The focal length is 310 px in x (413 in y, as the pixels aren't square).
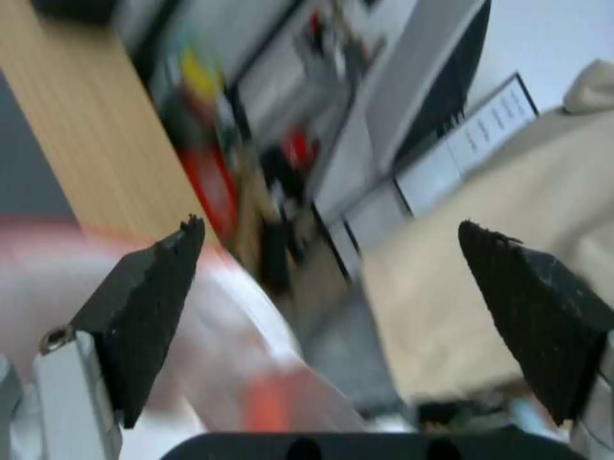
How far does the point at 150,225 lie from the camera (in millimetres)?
556

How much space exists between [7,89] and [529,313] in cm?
65.9

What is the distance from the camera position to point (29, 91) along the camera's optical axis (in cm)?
48.2

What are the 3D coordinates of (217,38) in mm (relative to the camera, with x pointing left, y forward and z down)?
(288, 964, -461)

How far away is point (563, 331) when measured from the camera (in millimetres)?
76

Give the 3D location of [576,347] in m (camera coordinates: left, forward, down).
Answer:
(-0.064, 0.073, 0.020)

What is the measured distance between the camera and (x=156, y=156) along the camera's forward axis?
24.84 inches

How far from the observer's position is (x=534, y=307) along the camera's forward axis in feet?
0.280

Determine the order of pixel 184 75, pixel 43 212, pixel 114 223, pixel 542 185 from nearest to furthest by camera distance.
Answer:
pixel 43 212, pixel 114 223, pixel 542 185, pixel 184 75

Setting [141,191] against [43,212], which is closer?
[43,212]

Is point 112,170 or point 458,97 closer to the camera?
point 112,170

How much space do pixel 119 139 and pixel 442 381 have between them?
2.553 ft

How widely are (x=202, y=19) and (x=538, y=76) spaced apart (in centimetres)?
218.1

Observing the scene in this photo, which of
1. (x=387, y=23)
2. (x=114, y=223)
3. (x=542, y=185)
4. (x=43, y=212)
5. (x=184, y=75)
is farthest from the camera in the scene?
(x=387, y=23)

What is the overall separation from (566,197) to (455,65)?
81.2cm

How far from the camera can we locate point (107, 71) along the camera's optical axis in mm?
617

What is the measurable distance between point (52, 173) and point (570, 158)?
35.00 inches

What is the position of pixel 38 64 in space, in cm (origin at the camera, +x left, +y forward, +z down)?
(45.3, 51.2, -21.5)

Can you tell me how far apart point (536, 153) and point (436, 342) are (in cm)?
35.7

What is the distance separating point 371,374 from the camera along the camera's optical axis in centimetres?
79.4

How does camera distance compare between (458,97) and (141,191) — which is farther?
(458,97)

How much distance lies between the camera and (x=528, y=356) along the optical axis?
3.47 inches

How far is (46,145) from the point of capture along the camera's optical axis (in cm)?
46.9
